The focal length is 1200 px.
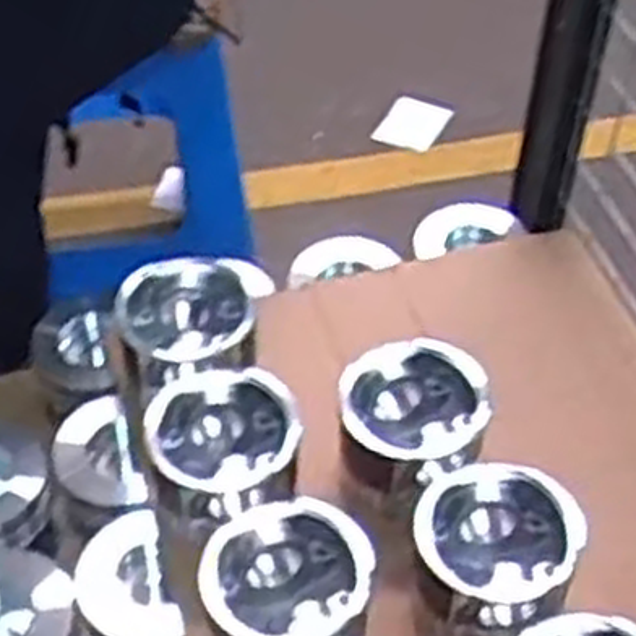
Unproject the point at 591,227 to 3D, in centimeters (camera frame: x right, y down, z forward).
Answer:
(25.7, -8.5, 112.2)

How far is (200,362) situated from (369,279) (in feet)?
0.753

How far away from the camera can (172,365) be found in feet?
3.139

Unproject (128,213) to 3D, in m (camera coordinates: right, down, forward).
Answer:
(-0.254, -0.141, 1.610)

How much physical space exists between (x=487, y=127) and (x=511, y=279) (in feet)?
2.313

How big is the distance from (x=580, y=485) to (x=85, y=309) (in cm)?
46.7

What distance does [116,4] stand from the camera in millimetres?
1118

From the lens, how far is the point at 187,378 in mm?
944

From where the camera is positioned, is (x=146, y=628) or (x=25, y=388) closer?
(x=146, y=628)

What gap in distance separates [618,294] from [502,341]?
0.429 feet

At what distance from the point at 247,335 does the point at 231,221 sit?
1.469 feet

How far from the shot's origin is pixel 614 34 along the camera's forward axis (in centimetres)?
99.0

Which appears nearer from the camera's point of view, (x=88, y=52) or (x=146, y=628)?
(x=146, y=628)

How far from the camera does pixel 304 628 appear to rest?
80.0cm

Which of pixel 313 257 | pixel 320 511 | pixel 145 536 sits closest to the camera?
pixel 320 511

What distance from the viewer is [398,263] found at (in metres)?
1.139

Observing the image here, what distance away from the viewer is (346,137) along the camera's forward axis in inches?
71.11

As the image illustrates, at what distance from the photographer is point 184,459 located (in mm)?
949

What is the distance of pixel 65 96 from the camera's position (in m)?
1.151

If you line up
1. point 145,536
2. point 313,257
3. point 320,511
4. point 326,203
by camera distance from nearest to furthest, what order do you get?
point 320,511
point 145,536
point 313,257
point 326,203

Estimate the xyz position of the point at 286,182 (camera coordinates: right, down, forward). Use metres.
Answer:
(-0.043, -0.186, 1.642)

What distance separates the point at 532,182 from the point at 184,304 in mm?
447

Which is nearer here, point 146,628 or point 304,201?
point 146,628
